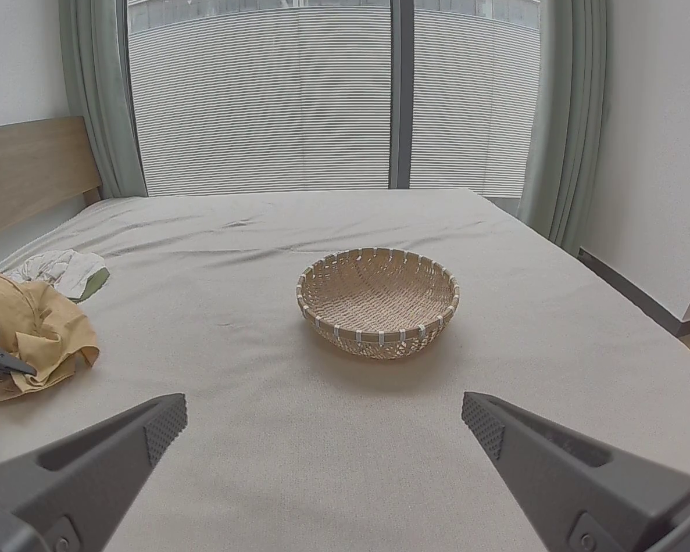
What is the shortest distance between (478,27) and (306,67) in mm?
860

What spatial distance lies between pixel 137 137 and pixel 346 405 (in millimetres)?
1681

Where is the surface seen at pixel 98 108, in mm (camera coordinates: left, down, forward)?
(1212, -805, 1055)

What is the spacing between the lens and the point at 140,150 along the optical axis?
1.316m

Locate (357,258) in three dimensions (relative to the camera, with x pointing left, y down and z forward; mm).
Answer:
(-25, -37, 624)

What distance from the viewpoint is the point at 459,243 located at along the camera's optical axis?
0.842 m

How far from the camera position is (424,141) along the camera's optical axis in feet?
4.401

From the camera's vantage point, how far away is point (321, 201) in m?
1.209

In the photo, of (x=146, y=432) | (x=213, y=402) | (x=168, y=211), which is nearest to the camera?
(x=146, y=432)

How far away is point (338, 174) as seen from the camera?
58.69 inches

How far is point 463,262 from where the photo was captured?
736 millimetres

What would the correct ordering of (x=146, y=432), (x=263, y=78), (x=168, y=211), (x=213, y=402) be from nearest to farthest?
(x=146, y=432), (x=213, y=402), (x=168, y=211), (x=263, y=78)

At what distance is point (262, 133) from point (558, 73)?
149.4cm

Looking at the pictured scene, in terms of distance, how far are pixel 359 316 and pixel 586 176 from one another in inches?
60.47

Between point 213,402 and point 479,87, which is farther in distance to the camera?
point 479,87

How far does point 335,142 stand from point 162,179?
0.955 metres

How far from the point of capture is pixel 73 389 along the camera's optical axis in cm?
35.8

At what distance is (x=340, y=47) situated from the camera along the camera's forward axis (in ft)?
3.941

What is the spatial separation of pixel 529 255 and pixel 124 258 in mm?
1154

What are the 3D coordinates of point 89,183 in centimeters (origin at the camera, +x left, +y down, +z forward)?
(131.0, -44.9, 118.3)

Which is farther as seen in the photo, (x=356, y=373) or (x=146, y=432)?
(x=356, y=373)

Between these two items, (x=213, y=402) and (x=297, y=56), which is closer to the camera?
(x=213, y=402)

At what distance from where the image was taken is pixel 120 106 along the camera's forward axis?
1.087 m
